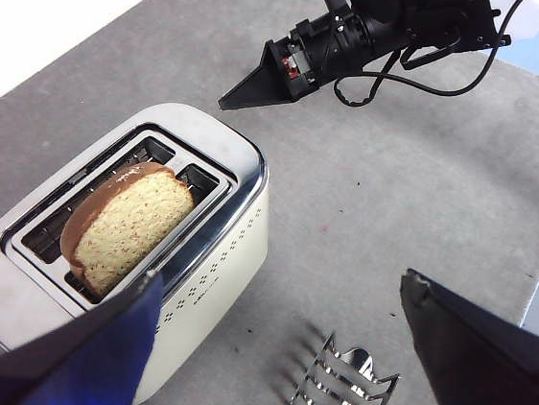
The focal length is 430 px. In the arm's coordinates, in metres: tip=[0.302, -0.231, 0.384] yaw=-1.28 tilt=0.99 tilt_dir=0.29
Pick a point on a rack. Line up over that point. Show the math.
Rack: pixel (339, 389)
Spot straight below the gripper: below the image
Gap right in the image ~ 0.054 m
Gap up in the image ~ 0.052 m
Image right, in the arm's axes = (cos(yaw), sin(yaw)) = (cos(-1.28), sin(-1.28)) = (0.287, -0.958)
Image up, in the arm's axes = (-sin(yaw), cos(yaw)) = (0.958, 0.287)
Move = gap right * image right + gap up * image up = 0.054 * (0.287, -0.958) + 0.052 * (0.958, 0.287) = (0.065, -0.037) m
New position = tip + move = (0.302, -0.231) + (0.065, -0.037) = (0.367, -0.268) m
Distance to move = sqrt(0.065**2 + (-0.037)**2) = 0.075 m
Lined up to begin with (within 0.02 m)? 0.075 >= 0.02, so no
